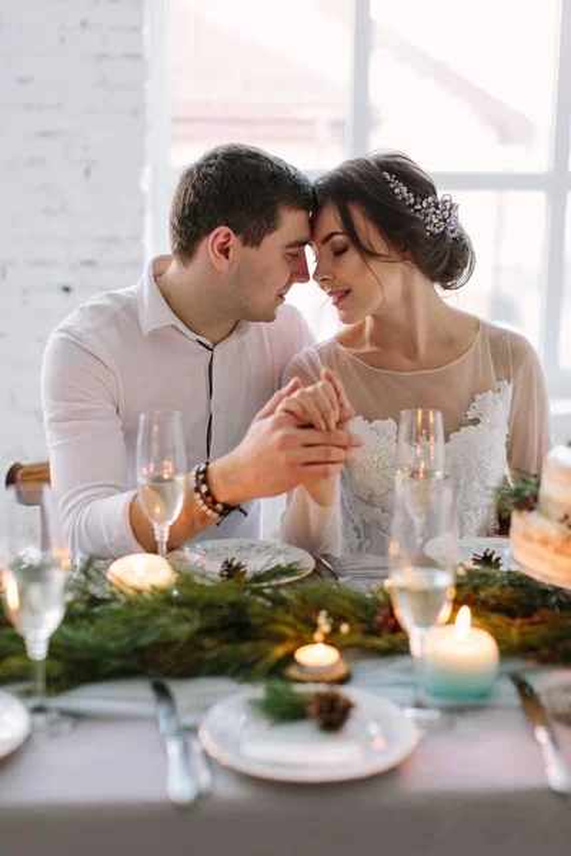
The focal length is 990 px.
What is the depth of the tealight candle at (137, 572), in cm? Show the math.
Edge pixels: (106, 576), (174, 569)
Actual size ≈ 9.0 cm
Size in pixels = √((174 − 106)² + (576 − 569)²) = 68 px
Depth = focal length × actual size / size in pixels = 990 × 9.0 / 68 = 131.0 cm
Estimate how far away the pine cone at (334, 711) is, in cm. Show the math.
Edge pixels: (308, 707), (353, 707)
Actual size ≈ 4.3 cm
Size in pixels = 353 − 308 = 45 px
Depth = focal length × actual size / size in pixels = 990 × 4.3 / 45 = 94.6 cm
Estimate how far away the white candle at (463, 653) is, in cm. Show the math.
Edge pixels: (464, 606), (464, 702)
Actual size ≈ 10.0 cm
Size in pixels = 702 − 606 = 96 px
Depth = focal length × actual size / size in pixels = 990 × 10.0 / 96 = 103.1 cm
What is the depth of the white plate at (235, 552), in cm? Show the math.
Edge pixels: (168, 556), (315, 566)
Actual size ≈ 23.1 cm
Size in pixels = √((315 − 168)² + (566 − 556)²) = 147 px
Depth = focal length × actual size / size in pixels = 990 × 23.1 / 147 = 155.6 cm
